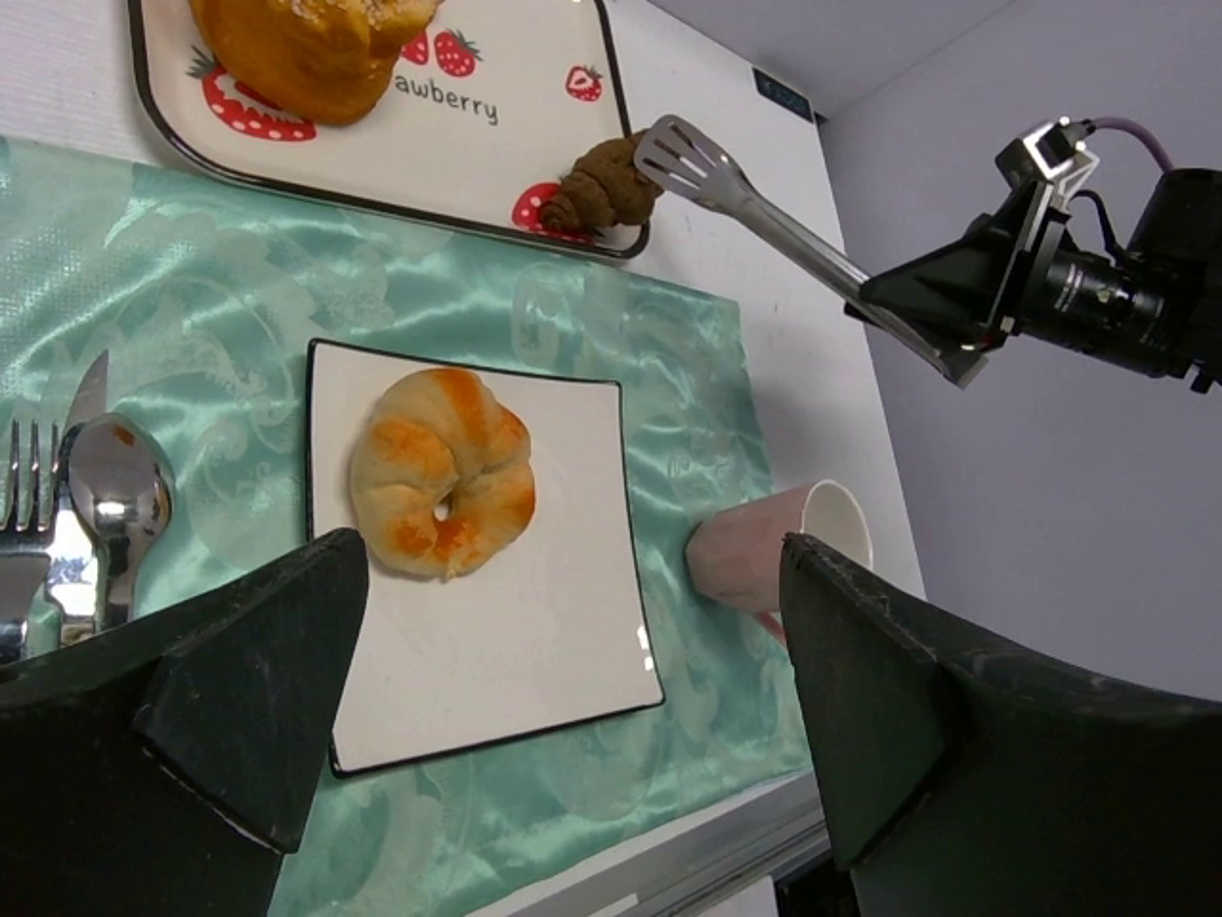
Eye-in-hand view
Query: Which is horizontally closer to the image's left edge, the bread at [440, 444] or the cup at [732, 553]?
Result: The bread.
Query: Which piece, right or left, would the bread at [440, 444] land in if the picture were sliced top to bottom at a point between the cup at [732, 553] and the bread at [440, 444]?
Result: Left.
